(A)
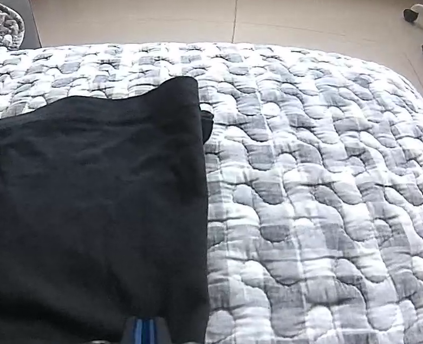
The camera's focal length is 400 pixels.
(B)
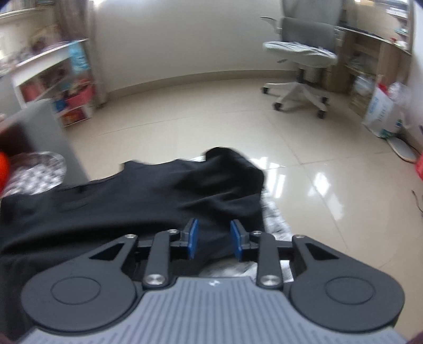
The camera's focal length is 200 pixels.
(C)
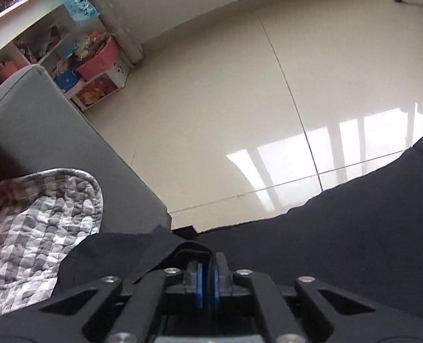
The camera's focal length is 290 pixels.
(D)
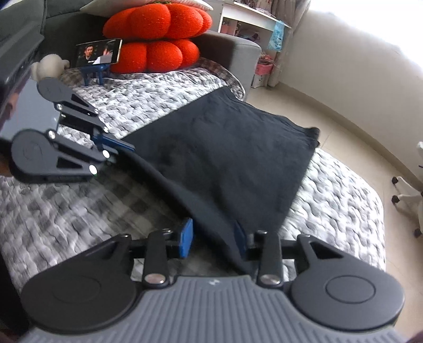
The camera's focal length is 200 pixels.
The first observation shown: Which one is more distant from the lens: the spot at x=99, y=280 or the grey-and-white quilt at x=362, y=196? the grey-and-white quilt at x=362, y=196
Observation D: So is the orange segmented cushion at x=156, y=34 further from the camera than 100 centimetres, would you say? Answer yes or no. no
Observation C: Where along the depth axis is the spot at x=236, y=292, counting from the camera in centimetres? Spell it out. ten centimetres
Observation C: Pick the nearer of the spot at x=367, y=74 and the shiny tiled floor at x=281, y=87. the spot at x=367, y=74
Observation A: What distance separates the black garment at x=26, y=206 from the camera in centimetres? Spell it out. twenty centimetres
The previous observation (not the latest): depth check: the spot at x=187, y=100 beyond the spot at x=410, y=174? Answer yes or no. yes
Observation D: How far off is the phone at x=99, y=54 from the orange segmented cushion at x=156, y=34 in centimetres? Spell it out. nineteen centimetres
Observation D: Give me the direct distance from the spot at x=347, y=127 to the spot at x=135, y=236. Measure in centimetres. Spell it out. two hundred twenty-two centimetres
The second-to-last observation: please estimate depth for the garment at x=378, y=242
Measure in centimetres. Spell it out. thirteen centimetres
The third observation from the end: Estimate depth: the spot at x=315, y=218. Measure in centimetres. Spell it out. seventy-one centimetres
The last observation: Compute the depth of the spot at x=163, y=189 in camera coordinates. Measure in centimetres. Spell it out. twenty-one centimetres
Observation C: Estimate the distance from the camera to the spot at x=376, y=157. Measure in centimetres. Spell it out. sixty-six centimetres
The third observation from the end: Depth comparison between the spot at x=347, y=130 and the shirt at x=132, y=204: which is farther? the spot at x=347, y=130
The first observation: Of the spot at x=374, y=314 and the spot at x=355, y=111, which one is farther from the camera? the spot at x=355, y=111
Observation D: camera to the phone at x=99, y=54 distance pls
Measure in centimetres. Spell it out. forty-two centimetres
